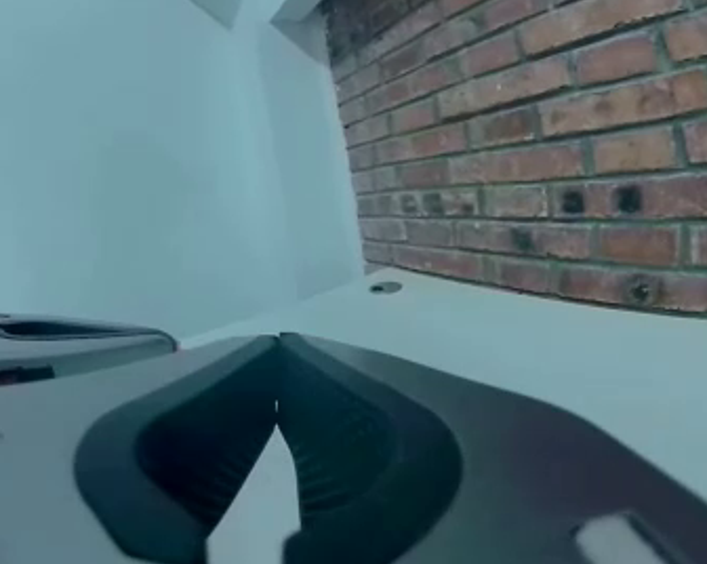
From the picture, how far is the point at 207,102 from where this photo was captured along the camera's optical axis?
0.654m

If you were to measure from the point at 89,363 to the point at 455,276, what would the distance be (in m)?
0.598

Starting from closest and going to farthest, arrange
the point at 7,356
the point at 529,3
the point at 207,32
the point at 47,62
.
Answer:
the point at 7,356 → the point at 529,3 → the point at 47,62 → the point at 207,32

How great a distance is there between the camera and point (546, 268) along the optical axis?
479 millimetres

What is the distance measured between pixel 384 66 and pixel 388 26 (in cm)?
8.4

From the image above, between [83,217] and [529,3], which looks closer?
[529,3]

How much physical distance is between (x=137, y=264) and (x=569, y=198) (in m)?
0.851

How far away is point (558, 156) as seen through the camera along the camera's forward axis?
1.323ft

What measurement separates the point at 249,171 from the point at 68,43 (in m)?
0.587

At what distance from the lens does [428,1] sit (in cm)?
42.7

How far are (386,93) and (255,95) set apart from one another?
12.48 inches

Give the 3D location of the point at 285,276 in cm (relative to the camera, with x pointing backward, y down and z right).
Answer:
(-78.3, -1.0, -16.6)

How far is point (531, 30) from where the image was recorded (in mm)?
345

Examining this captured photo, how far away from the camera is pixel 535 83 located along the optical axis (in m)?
0.380

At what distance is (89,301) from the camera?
0.609 meters

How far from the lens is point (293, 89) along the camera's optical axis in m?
0.655

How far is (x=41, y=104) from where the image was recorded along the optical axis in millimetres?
428

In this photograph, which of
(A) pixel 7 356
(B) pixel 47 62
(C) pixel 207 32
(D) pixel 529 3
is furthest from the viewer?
(C) pixel 207 32

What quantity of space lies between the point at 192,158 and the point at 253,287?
0.373 meters

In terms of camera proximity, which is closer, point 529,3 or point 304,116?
point 529,3

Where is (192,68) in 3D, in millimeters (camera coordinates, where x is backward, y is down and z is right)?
(-610, -530, -399)

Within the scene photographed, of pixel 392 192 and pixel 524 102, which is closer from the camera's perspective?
pixel 524 102

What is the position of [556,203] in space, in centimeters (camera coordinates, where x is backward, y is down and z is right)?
(-43.2, -9.7, 29.7)
